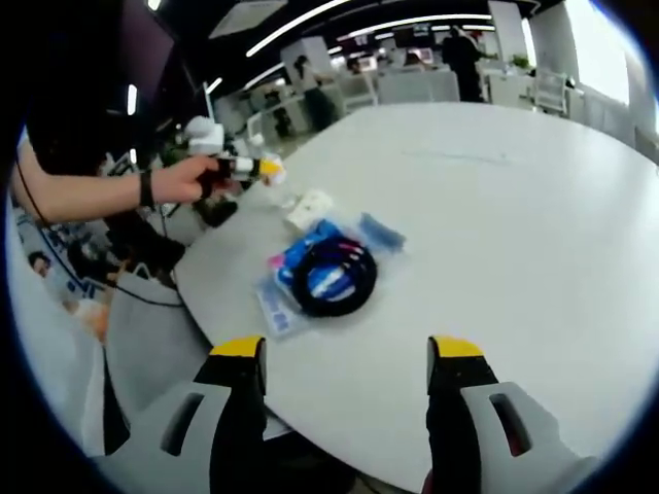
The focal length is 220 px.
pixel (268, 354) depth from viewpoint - 9 inches.
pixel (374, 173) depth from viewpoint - 18 inches.
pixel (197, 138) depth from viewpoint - 11 inches.
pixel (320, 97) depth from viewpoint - 118 inches.
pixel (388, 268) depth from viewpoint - 11 inches.
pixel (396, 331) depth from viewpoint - 9 inches.
